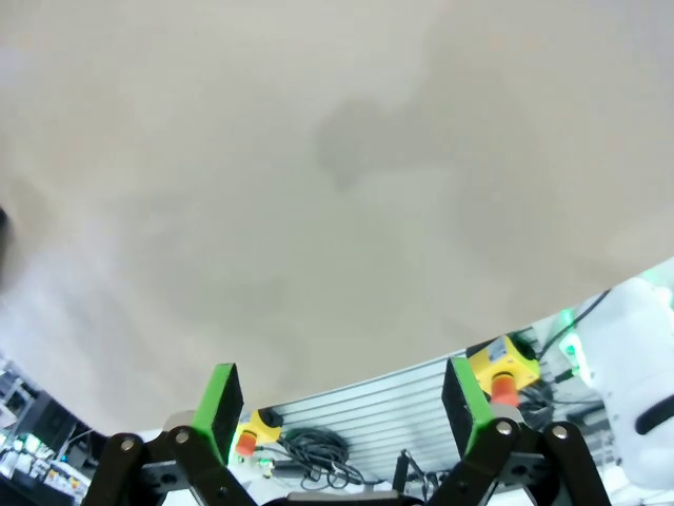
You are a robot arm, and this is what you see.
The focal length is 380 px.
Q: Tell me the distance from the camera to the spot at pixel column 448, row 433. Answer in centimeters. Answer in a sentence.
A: The camera is 67.8 centimetres from the spot at pixel column 448, row 433.
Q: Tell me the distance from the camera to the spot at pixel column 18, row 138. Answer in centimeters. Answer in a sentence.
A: The camera is 27.5 centimetres from the spot at pixel column 18, row 138.
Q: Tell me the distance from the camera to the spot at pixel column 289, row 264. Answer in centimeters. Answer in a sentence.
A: The camera is 31.0 centimetres from the spot at pixel column 289, row 264.
